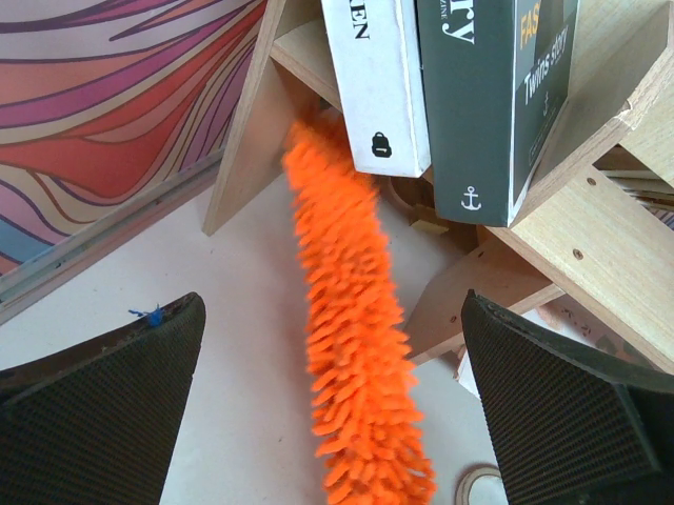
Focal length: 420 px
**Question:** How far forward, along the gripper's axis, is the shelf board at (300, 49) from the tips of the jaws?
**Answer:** 18.1 centimetres

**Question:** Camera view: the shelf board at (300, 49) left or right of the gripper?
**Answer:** Left

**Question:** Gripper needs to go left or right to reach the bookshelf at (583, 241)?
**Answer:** Right

